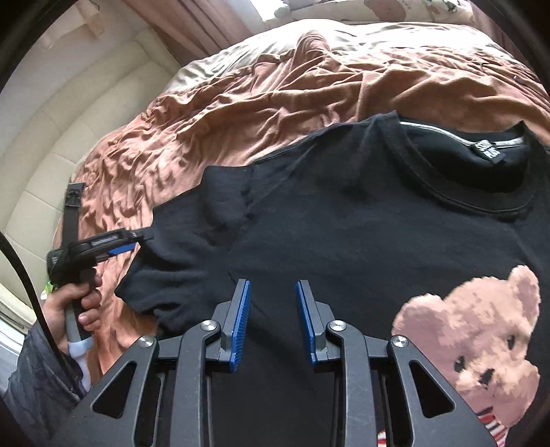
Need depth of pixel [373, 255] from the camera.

15.5 cm

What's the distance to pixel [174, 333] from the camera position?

19.9 cm

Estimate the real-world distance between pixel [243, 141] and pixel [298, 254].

18.5 cm

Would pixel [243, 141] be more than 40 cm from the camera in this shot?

no

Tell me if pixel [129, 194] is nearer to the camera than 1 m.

yes

